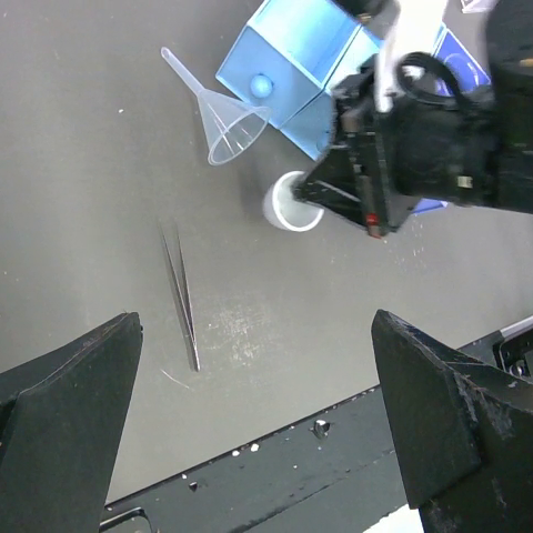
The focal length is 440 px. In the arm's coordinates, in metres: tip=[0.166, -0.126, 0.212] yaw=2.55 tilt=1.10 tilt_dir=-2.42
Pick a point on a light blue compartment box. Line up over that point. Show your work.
Light blue compartment box: at (284, 56)
Where the gripper would land: (139, 332)
Error right in the picture ≈ 0.082 m
Error up in the picture ≈ 0.204 m
Picture right, in the arm's axes = (cos(yaw), sin(yaw)) = (cos(2.55), sin(2.55)) = (-0.830, 0.558)
Picture up, in the arm's axes = (-sin(yaw), cos(yaw)) = (-0.558, -0.830)
Move = error right * picture right + error up * picture up = 0.082 * (-0.830, 0.558) + 0.204 * (-0.558, -0.830) = (-0.182, -0.124) m
Target = tip + move = (0.166, -0.126) + (-0.182, -0.124) = (-0.016, -0.250) m
Length of the move = sqrt((-0.182)^2 + (-0.124)^2) = 0.220 m
Lined up already (within 0.02 m)? 0.220 >= 0.02, so no
